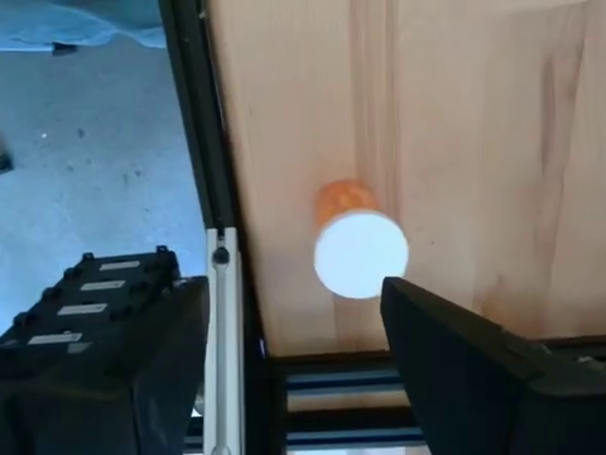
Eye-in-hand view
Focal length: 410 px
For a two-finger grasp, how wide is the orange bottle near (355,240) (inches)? About 1.6 inches.
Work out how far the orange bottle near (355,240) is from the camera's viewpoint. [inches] Roughly 7.7 inches from the viewpoint.
